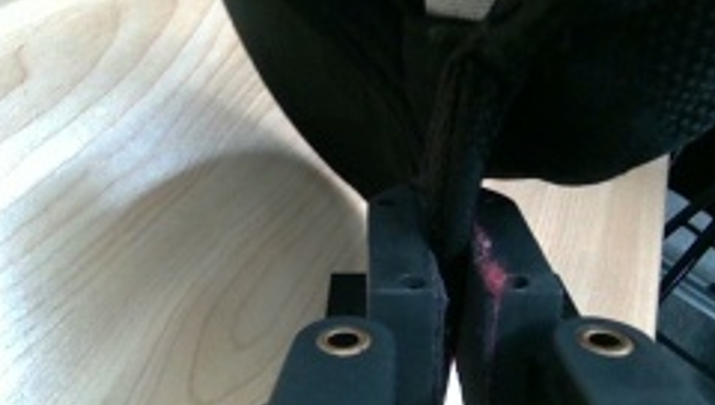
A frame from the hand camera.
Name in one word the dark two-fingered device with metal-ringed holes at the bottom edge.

Gripper

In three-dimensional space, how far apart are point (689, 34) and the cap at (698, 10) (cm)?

The distance is about 0.3 cm.

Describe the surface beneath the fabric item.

It is a pale wooden surface with visible grain.

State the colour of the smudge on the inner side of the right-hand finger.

The smudge is pinkish red.

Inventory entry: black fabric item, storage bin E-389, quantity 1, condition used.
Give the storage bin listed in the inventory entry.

The storage bin listed is E-389.

